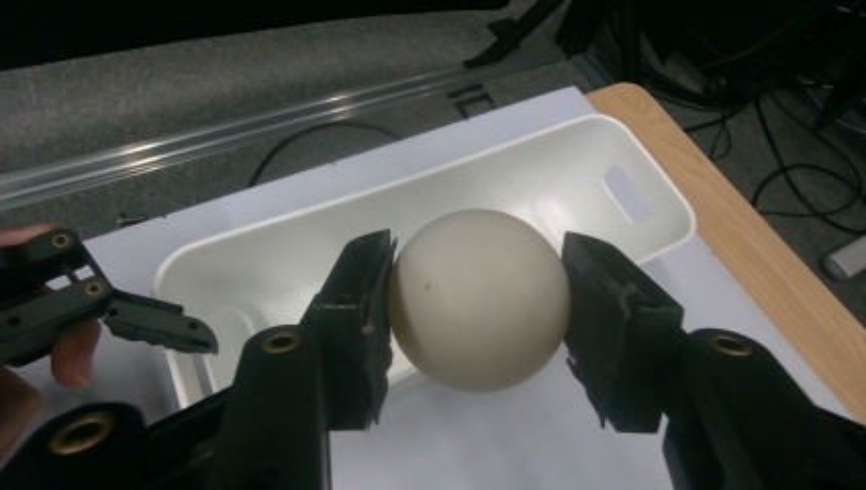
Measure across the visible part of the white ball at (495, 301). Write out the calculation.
Actual size ≈ 3.6 cm
Opposite edges: (389, 301), (568, 301)
Size in pixels = 568 − 389 = 179 px
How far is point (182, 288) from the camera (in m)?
0.22
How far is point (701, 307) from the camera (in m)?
0.34
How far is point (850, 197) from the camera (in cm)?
129.2
